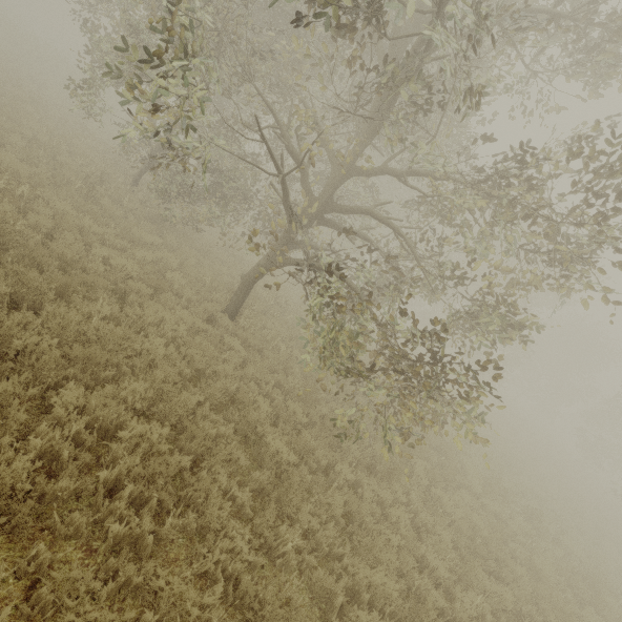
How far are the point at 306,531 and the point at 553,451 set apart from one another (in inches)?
1150

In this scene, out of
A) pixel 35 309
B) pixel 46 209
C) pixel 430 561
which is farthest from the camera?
pixel 46 209

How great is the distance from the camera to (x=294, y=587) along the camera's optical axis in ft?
14.5

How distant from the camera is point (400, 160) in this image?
12.1 metres

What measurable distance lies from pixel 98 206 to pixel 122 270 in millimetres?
4331

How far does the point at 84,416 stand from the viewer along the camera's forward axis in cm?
429

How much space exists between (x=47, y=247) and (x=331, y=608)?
8602 millimetres

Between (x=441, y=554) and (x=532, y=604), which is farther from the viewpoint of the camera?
(x=532, y=604)

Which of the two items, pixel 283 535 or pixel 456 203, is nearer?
pixel 283 535

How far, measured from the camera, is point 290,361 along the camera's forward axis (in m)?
9.55

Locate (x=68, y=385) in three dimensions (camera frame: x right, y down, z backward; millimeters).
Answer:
(-3324, 1015, -4609)

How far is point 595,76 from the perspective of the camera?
23.1ft

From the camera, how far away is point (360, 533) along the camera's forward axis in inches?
224

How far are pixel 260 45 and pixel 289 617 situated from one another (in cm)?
1181

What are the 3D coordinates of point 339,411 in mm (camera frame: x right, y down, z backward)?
(524, 1823, -6127)

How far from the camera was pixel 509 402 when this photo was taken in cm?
3429

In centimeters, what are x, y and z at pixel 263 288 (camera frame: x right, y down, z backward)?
(-208, -98, -1456)

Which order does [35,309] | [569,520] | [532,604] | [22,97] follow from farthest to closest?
[22,97] → [569,520] → [532,604] → [35,309]

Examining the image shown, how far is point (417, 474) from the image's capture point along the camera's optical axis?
8.72 m

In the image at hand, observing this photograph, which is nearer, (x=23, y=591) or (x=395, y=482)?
(x=23, y=591)

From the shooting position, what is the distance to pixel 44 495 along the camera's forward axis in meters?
3.54

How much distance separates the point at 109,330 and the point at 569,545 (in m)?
15.0

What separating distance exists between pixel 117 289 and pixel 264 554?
20.7ft
